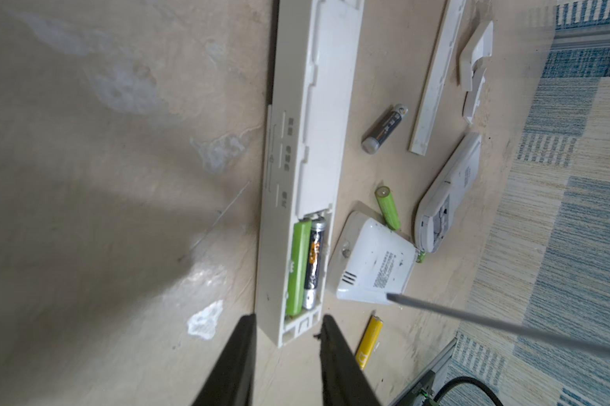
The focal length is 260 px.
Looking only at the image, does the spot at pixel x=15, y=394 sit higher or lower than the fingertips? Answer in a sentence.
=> The spot at pixel x=15, y=394 is lower in the image.
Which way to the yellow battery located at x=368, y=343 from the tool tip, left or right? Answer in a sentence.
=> Relative to my fingers, the yellow battery located at x=368, y=343 is on my right.
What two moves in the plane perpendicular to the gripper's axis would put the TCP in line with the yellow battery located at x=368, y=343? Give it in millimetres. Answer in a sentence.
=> To center the yellow battery located at x=368, y=343 on the tool axis, the gripper moves 74 millimetres right and 137 millimetres down.
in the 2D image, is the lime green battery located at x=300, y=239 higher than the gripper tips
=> Yes.
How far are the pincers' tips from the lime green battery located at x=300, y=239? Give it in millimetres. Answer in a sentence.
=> The separation between the fingertips and the lime green battery located at x=300, y=239 measures 33 millimetres.
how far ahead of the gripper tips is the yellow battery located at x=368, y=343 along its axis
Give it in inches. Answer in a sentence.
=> The yellow battery located at x=368, y=343 lies ahead of the gripper tips, along the gripper axis, by 3.3 inches.
